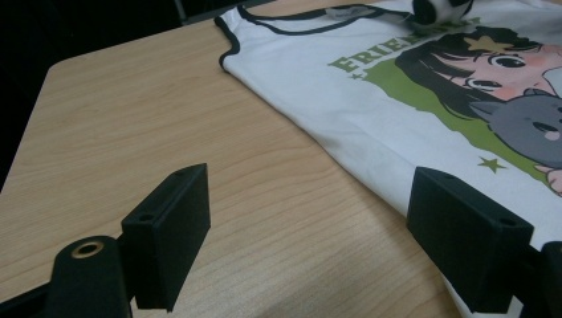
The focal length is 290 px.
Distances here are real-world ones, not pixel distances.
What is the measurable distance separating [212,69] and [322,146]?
0.175 meters

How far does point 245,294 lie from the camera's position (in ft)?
0.409

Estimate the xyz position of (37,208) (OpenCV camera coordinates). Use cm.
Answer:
(-15.6, 3.2, 18.3)

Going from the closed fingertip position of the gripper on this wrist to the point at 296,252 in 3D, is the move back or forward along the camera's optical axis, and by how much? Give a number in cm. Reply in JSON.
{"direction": "forward", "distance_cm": 2.3}

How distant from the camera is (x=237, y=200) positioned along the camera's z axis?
165 mm

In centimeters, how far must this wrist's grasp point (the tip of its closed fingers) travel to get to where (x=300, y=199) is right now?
4.8

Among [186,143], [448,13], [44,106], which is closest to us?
[186,143]

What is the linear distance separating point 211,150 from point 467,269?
16.5 centimetres

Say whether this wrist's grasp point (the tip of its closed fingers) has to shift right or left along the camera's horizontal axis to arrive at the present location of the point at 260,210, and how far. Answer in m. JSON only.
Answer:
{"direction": "left", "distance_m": 0.021}

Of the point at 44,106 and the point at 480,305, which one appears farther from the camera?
the point at 44,106

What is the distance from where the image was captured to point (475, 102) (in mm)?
196

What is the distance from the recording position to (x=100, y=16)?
1.373 m

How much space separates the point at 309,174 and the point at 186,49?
27.4cm

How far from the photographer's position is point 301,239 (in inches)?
5.54

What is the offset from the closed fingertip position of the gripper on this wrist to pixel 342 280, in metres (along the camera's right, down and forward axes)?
(0.017, 0.045, 0.010)

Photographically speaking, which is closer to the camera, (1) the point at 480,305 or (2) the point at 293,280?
(1) the point at 480,305

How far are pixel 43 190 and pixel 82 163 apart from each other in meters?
0.029

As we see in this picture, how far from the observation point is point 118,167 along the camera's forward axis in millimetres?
202

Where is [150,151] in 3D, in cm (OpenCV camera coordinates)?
(-9.6, -0.6, 21.1)

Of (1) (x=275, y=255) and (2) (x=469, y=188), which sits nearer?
(2) (x=469, y=188)

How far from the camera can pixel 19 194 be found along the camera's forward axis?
0.196m

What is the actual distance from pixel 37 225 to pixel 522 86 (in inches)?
13.12

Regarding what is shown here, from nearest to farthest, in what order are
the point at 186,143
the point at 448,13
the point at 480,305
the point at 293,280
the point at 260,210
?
the point at 480,305 → the point at 293,280 → the point at 260,210 → the point at 186,143 → the point at 448,13

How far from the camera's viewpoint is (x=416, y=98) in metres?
0.206

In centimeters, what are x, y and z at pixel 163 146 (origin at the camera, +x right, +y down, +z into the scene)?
(-8.7, -1.0, 21.3)

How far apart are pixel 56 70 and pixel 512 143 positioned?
0.480 metres

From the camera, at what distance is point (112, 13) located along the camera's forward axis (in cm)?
141.8
